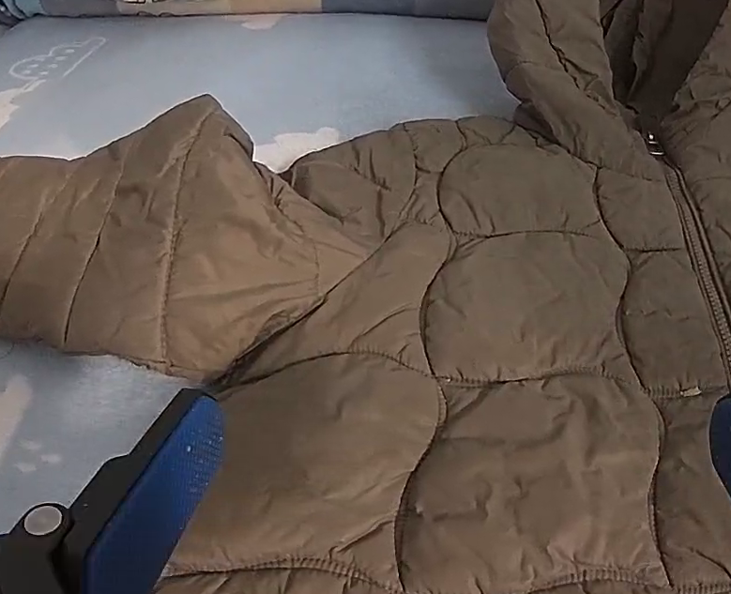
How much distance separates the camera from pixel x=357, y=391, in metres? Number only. 0.238
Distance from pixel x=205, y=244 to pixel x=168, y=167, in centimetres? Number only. 6.2
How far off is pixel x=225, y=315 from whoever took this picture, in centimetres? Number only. 26.2
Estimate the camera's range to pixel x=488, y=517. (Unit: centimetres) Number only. 19.7
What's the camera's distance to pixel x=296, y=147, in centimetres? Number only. 43.4
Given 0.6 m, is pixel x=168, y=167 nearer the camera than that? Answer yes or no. yes
